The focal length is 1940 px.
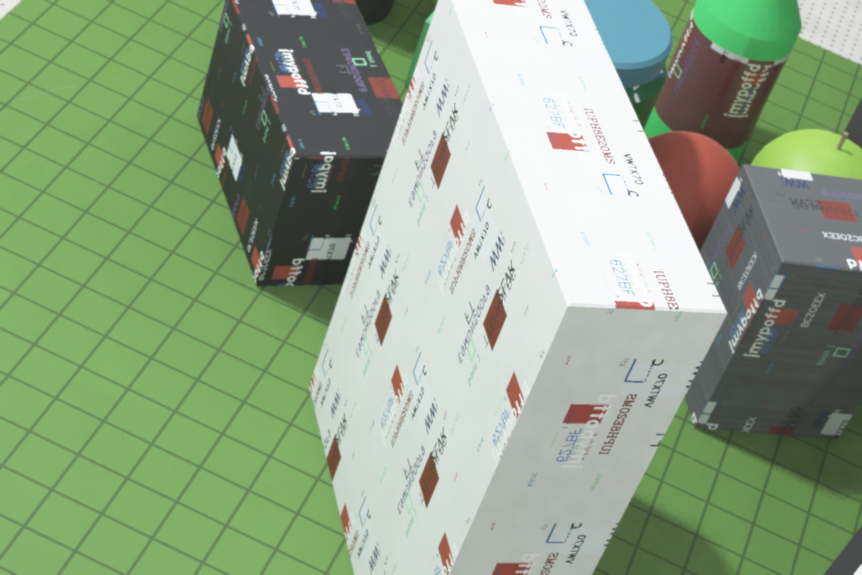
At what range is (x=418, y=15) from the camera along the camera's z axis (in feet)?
3.589

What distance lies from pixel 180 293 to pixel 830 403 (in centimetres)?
30.5

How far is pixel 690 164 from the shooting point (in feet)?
3.105

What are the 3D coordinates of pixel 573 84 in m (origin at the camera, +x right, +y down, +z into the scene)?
(0.050, -0.072, 0.685)

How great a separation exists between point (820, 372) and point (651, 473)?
9.2 cm

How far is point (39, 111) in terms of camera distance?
94.0 centimetres

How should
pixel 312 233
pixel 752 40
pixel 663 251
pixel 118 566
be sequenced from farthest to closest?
1. pixel 752 40
2. pixel 312 233
3. pixel 118 566
4. pixel 663 251

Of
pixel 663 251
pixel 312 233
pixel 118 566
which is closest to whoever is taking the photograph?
pixel 663 251

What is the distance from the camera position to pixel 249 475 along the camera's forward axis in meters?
0.806

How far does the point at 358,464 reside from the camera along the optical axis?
2.566 feet

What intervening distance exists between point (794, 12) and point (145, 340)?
0.393 meters

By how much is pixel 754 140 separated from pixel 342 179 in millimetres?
326

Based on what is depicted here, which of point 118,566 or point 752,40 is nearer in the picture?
point 118,566

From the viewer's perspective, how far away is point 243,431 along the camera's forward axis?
823 mm

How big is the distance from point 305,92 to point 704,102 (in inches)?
10.09

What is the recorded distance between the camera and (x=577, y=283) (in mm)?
605

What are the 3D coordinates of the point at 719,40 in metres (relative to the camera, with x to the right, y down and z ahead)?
(0.151, -0.129, 1.010)

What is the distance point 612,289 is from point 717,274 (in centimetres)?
29.8

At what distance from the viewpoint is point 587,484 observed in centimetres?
66.3

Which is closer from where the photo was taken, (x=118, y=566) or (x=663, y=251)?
(x=663, y=251)

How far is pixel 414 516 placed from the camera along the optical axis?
2.355ft

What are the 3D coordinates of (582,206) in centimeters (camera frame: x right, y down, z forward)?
(5.0, -2.7, 63.5)

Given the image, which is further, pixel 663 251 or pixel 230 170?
pixel 230 170
